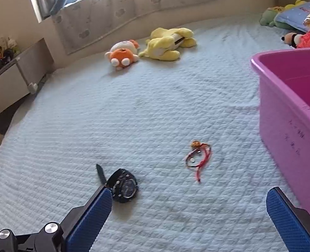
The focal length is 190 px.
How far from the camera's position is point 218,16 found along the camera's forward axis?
1.18 metres

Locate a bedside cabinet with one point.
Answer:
[10,80]

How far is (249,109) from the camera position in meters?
0.47

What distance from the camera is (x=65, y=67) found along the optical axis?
45.83 inches

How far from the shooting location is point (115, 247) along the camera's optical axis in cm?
30.2

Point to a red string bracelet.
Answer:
(199, 158)

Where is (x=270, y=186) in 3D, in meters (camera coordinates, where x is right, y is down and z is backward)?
(0.216, 0.115, -0.305)

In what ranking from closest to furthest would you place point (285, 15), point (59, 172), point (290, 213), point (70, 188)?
point (290, 213) → point (70, 188) → point (59, 172) → point (285, 15)

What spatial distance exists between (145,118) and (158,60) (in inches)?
15.17

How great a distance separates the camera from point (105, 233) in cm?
32.9

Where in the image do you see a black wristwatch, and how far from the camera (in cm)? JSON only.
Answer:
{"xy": [123, 189], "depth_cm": 36.2}

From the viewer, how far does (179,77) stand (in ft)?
2.21

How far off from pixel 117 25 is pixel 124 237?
1191 millimetres

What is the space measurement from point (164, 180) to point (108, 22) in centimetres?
110.9

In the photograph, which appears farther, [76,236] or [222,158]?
[222,158]

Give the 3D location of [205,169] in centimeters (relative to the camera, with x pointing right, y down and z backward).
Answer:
(10.1, 8.9, -37.5)

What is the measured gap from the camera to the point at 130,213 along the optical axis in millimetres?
349

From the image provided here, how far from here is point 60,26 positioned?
1.05 metres

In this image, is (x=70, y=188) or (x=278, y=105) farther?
(x=70, y=188)

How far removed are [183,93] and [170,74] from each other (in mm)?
140

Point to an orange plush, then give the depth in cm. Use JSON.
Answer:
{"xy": [123, 54], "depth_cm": 82.6}

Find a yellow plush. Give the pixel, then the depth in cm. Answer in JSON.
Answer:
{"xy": [170, 44], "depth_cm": 77.2}
